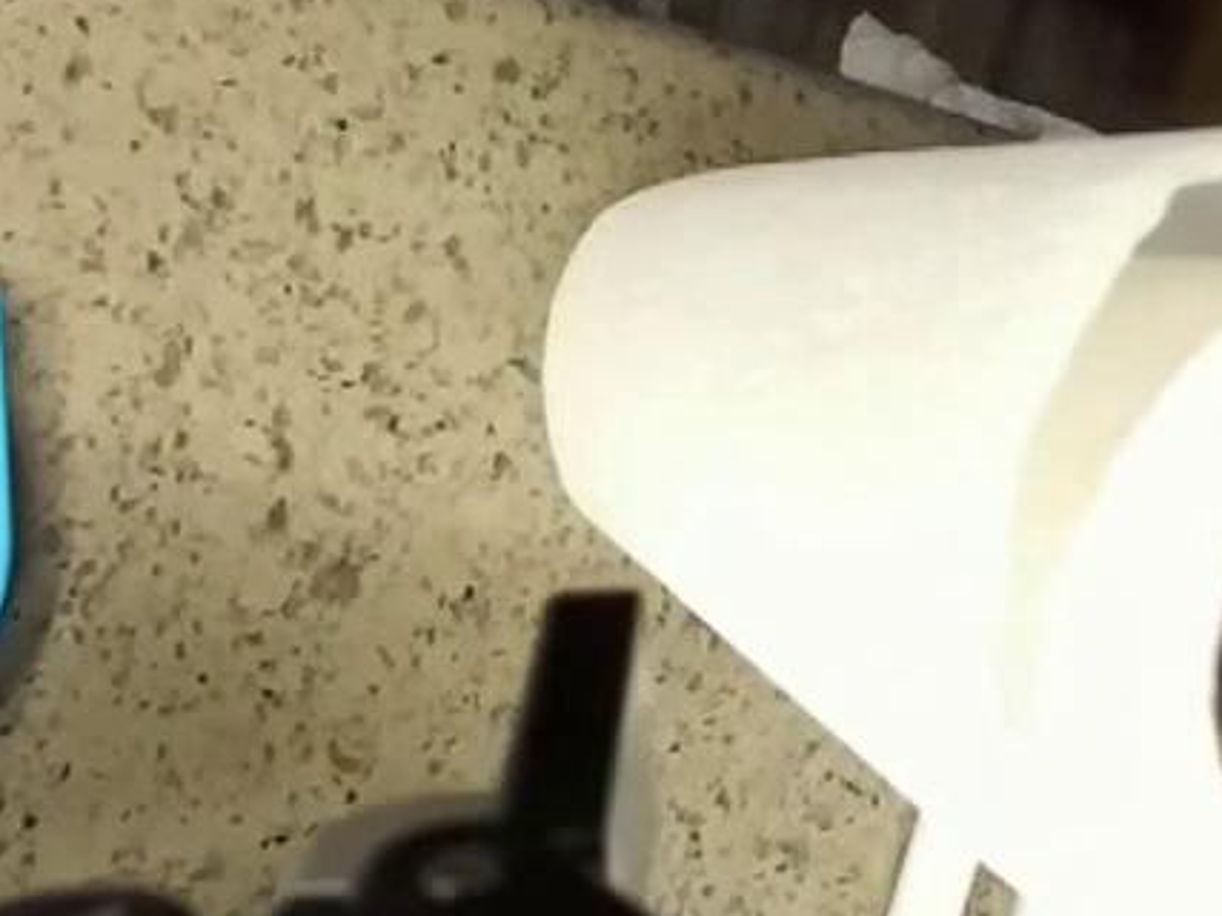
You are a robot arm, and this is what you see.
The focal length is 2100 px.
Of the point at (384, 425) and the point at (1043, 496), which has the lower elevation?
the point at (384, 425)
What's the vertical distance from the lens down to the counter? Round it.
46 centimetres
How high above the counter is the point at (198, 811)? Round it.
0 centimetres
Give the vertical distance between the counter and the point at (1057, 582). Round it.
28 centimetres
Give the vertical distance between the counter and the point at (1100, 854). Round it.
27 centimetres
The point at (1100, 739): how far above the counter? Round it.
28 centimetres
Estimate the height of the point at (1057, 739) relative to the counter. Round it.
28 centimetres
